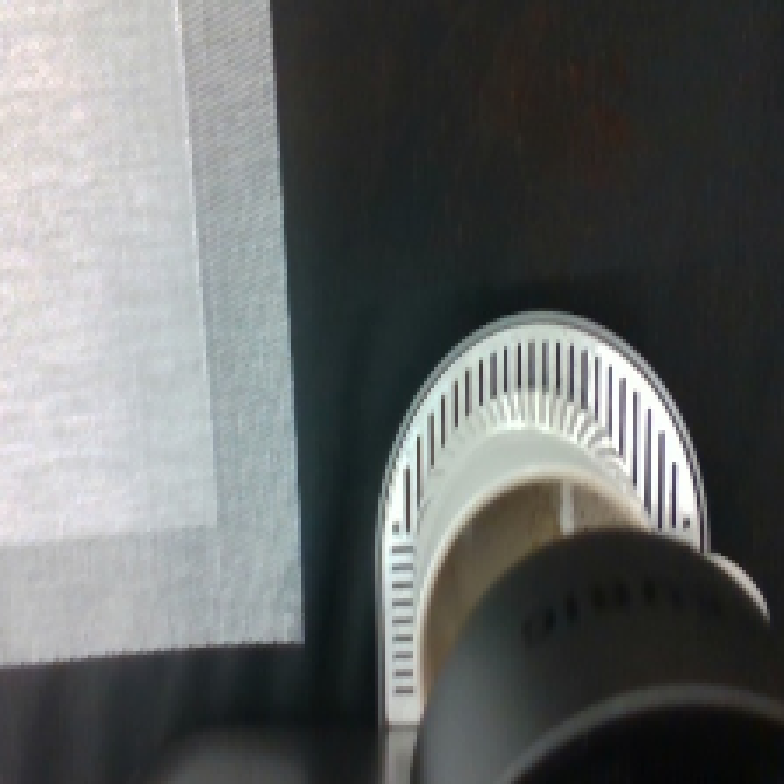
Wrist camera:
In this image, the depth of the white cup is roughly 30.4 cm.
